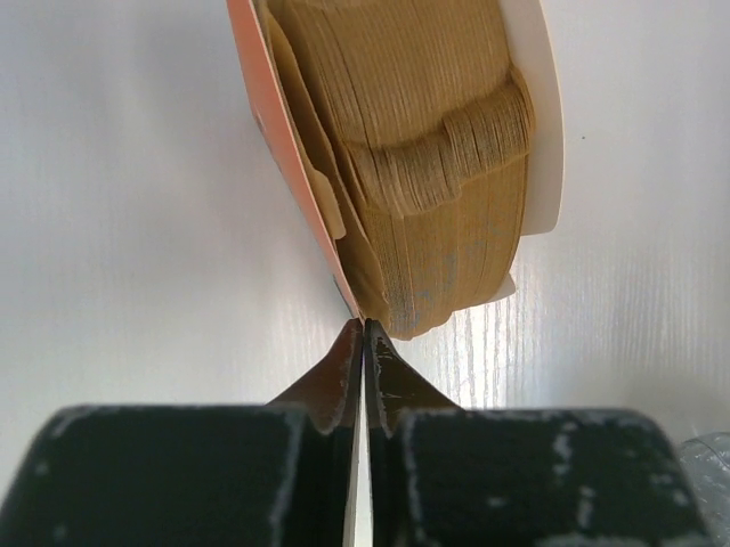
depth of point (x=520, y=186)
13.1cm or so.
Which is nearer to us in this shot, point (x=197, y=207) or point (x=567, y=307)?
Point (x=197, y=207) is closer.
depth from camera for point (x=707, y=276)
About 24.8cm from the camera.
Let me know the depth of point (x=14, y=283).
19.9cm or so.
